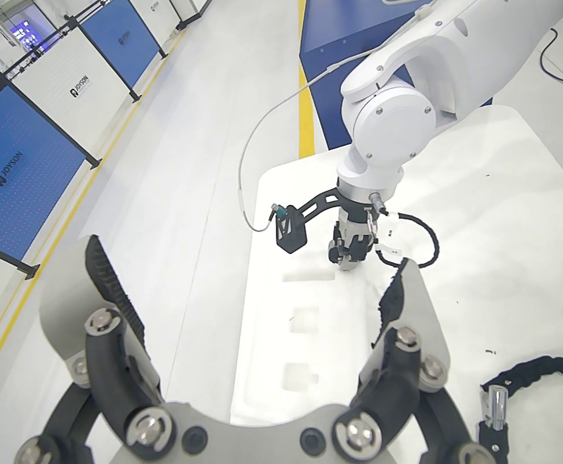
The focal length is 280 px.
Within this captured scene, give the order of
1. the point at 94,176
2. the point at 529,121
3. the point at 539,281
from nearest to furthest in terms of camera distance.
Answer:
the point at 539,281, the point at 529,121, the point at 94,176

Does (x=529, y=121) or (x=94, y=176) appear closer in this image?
(x=529, y=121)

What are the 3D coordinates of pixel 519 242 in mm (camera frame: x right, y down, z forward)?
(375, 16, 449)

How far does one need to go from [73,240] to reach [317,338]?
266.2 centimetres

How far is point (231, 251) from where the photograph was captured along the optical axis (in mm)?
1504

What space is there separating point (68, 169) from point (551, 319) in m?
3.676

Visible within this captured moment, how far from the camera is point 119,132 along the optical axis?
3.487m

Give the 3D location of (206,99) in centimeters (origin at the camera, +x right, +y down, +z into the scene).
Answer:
(-78.8, -139.1, 289.8)

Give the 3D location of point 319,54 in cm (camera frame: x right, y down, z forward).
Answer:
(8.5, -40.4, 64.6)

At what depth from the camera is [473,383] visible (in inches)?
14.26

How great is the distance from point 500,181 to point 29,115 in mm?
3647

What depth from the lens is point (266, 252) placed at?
577 millimetres

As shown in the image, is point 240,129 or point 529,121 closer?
point 529,121

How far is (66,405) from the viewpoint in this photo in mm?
69

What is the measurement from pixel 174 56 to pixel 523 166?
5.371 meters

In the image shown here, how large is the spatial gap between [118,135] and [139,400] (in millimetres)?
4158

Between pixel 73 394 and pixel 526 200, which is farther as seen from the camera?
pixel 526 200

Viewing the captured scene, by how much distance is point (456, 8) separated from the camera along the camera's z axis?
0.250m

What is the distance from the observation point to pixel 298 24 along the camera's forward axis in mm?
3076

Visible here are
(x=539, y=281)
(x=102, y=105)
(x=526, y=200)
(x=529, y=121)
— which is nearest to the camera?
(x=539, y=281)

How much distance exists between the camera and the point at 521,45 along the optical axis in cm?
25.7

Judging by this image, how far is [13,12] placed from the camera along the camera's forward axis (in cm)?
362.3

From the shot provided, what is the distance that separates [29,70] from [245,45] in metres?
2.397
